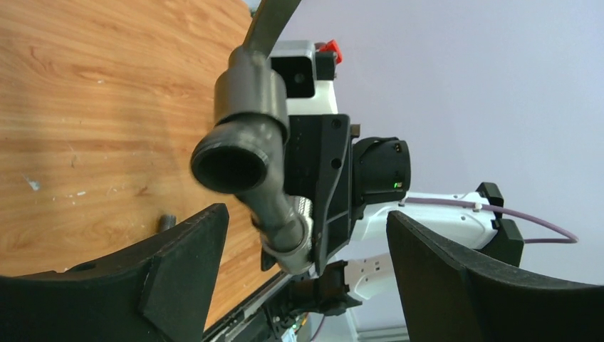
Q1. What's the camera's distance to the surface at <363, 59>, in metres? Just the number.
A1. 0.855

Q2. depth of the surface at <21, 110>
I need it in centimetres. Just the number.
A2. 29.9

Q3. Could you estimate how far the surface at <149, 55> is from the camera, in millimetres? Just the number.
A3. 475

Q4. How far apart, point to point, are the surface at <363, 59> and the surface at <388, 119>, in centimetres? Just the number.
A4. 18.2

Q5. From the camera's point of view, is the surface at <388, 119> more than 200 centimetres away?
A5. no

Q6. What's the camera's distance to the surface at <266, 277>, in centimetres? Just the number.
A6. 58.5

